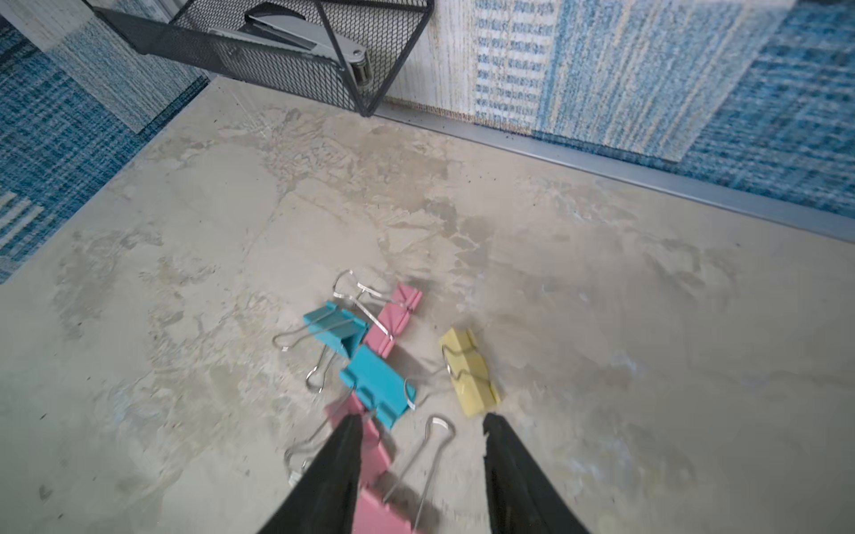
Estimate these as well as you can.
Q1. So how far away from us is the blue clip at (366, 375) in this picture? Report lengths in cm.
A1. ~21 centimetres

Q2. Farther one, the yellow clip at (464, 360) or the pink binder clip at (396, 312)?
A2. The pink binder clip

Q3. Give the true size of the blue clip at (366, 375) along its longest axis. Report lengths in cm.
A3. ~5 centimetres

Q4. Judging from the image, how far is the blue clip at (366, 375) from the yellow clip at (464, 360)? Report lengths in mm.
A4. ~70 millimetres

